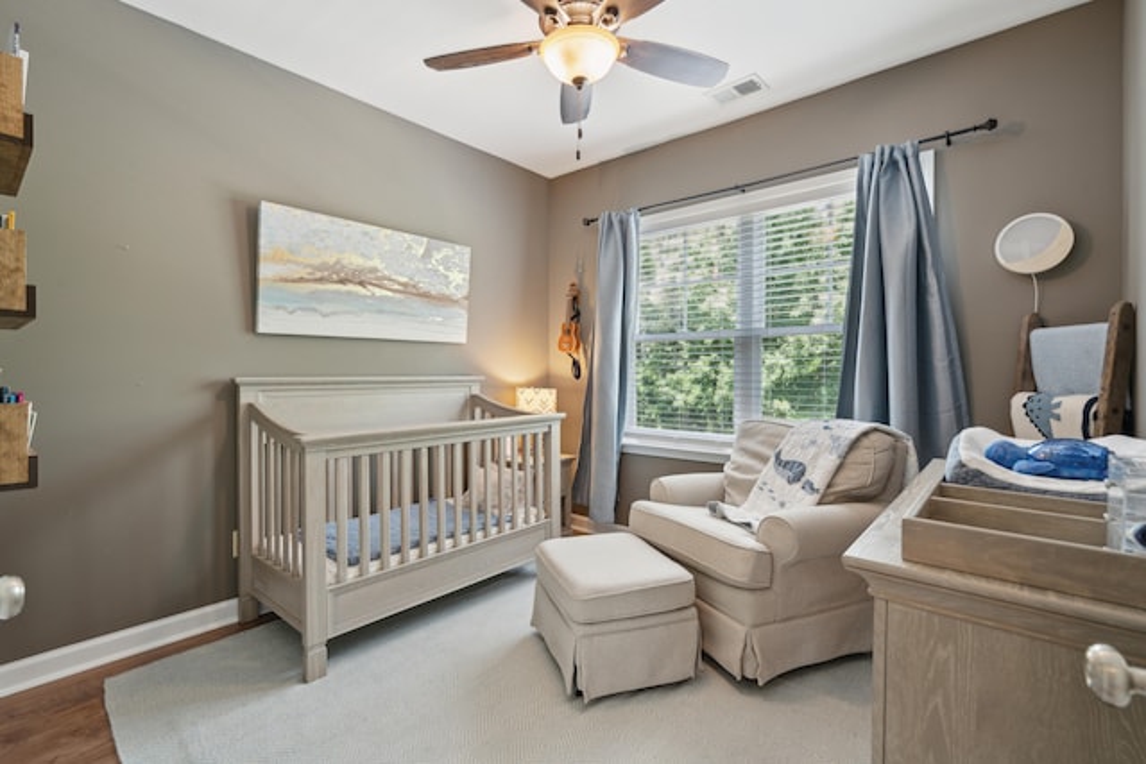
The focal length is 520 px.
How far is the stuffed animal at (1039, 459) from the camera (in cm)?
97.9
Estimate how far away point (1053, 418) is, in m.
1.86
